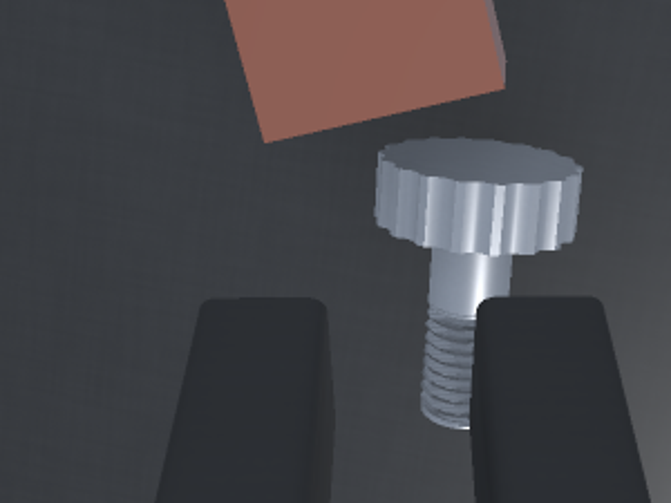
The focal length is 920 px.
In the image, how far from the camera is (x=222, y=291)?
0.691 ft

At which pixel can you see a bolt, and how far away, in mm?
(470, 215), 156 mm

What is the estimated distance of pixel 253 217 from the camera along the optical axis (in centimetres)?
20.4

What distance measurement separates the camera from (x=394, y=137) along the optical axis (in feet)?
0.630

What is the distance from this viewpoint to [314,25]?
0.147 m

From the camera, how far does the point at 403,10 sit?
0.143m

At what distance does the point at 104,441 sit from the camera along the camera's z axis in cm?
22.8

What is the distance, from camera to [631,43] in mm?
177
